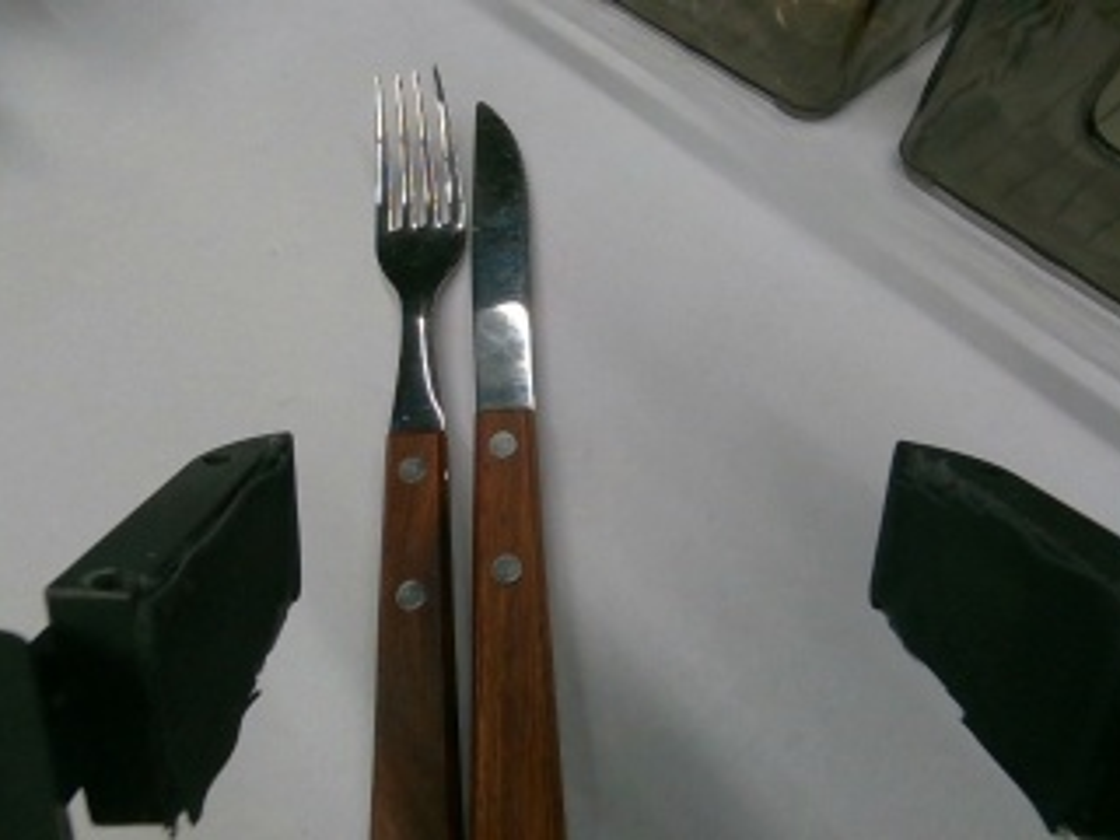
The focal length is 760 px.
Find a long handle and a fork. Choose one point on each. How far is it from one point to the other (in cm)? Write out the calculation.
Long handle: pixel (512, 764), depth ≈ 12.9 cm
Fork: pixel (421, 197), depth ≈ 20.7 cm
Gap in the image plane ≈ 12.2 cm
Depth gap = 20.7 − 12.9 = 7.8 cm
Straight-line distance = √(gap in the image plane² + depth gap²) = √(12.2² + 7.8²) = 14.5 cm
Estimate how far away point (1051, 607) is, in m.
0.07
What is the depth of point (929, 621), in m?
0.09
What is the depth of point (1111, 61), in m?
0.14
